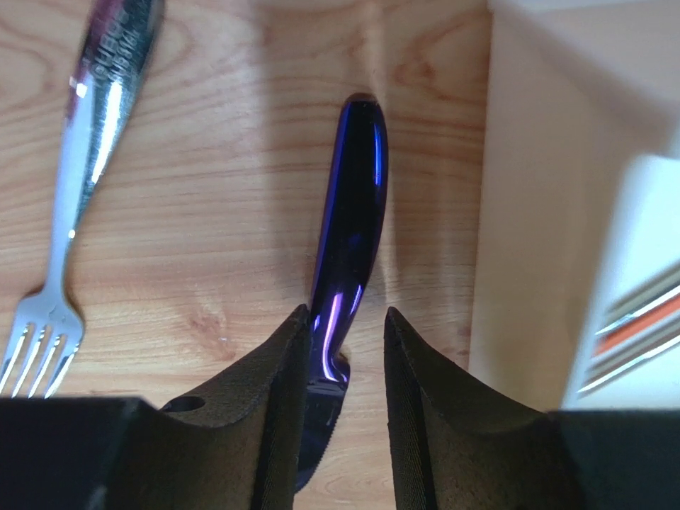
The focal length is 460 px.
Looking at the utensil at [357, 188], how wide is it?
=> 0.6 inches
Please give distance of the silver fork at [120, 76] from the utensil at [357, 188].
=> 2.5 inches
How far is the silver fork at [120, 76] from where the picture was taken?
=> 4.2 inches
